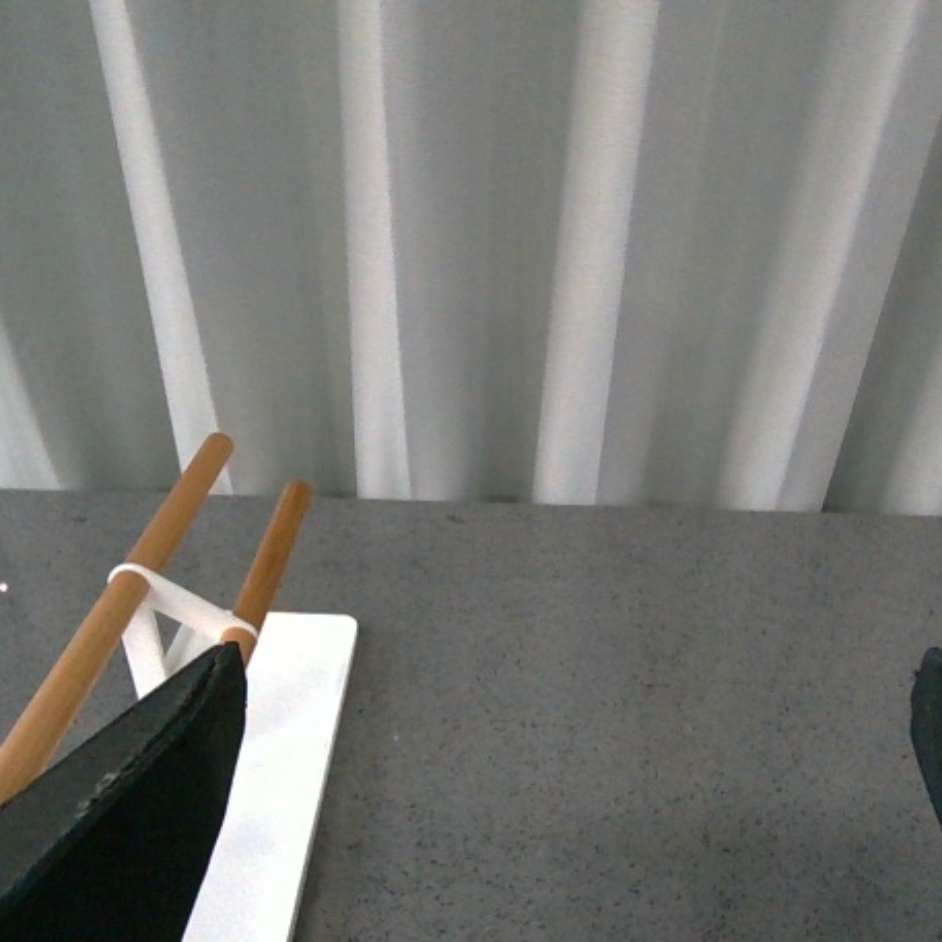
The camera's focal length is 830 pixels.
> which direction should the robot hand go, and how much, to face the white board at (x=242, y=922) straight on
left: 0.117m, down: 0.258m
